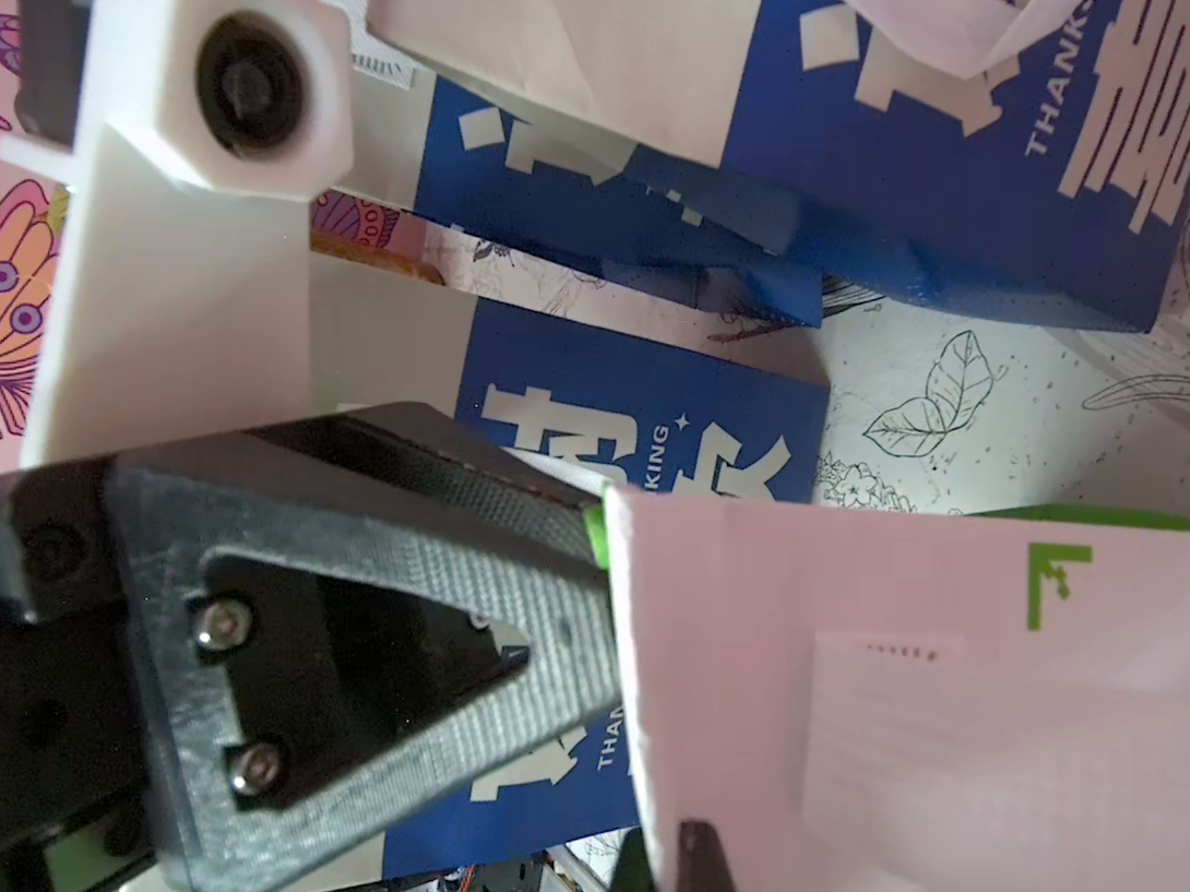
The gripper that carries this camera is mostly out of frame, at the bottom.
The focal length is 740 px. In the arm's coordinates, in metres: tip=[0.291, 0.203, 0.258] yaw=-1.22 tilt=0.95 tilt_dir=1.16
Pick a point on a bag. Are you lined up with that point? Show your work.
Bag: pixel (942, 133)
Where the gripper would land if lowered straight down: (1161, 674)
Error right in the picture: about -0.006 m
Error up in the picture: about 0.138 m
Picture right, in the arm's axes = (cos(yaw), sin(yaw)) = (cos(-1.22), sin(-1.22)) = (0.344, -0.939)
Picture up, in the arm's axes = (-sin(yaw), cos(yaw)) = (0.939, 0.344)
Move = error right * picture right + error up * picture up = -0.006 * (0.344, -0.939) + 0.138 * (0.939, 0.344) = (0.128, 0.053) m
New position = tip + move = (0.291, 0.203) + (0.128, 0.053) = (0.419, 0.256) m
Length of the move = sqrt(0.128^2 + 0.053^2) = 0.139 m
Lined up (within 0.02 m)? 0.139 >= 0.02, so no
